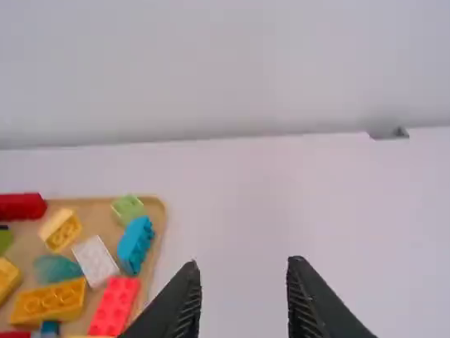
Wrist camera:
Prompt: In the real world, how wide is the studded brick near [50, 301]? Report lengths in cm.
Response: It's about 3.3 cm across.

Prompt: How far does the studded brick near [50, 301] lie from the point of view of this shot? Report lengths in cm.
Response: The camera is 31.0 cm from the studded brick near [50, 301].

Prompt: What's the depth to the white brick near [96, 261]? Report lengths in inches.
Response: 14.0 in or so.

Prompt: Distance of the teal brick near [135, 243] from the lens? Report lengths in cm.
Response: Close to 35.2 cm.

